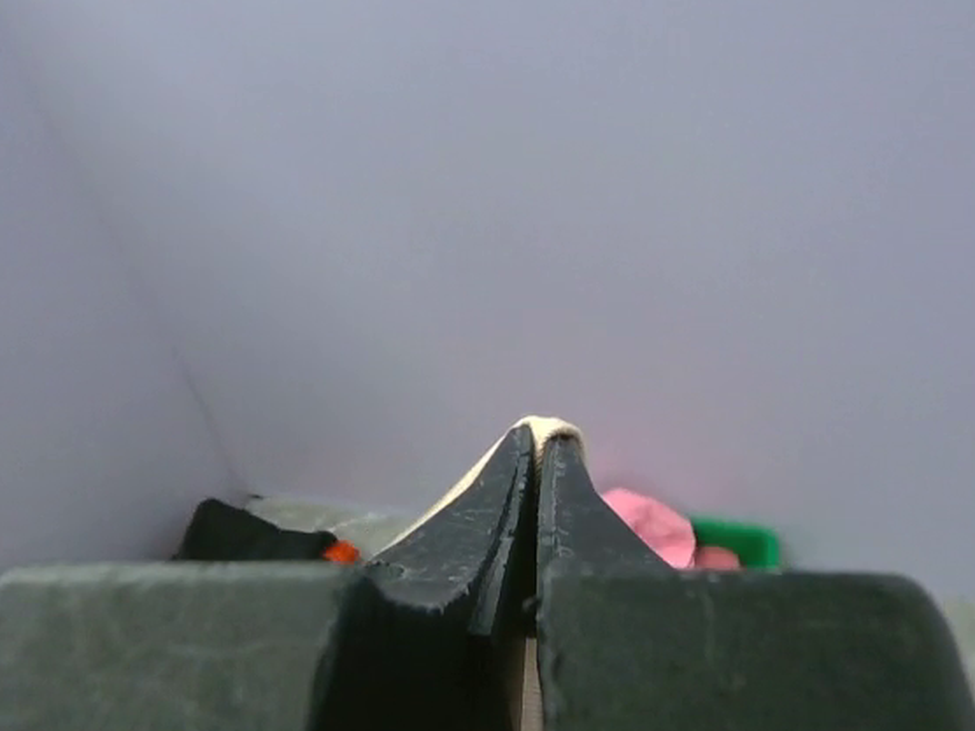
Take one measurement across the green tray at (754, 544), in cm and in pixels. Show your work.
Real size ~ 9.4 cm
Edges: (697, 536), (779, 551)
Apparent size = sqrt((779 - 697)**2 + (551 - 536)**2) = 83 px
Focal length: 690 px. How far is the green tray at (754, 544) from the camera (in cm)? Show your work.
Depth = focal length * real size / apparent size = 690 * 9.4 / 83 = 78.1 cm
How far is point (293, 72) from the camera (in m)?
0.627
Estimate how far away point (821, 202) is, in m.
0.563
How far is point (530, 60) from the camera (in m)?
0.562
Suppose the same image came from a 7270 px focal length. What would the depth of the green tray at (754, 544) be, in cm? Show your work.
Depth = focal length * real size / apparent size = 7270 * 9.4 / 83 = 823.3 cm
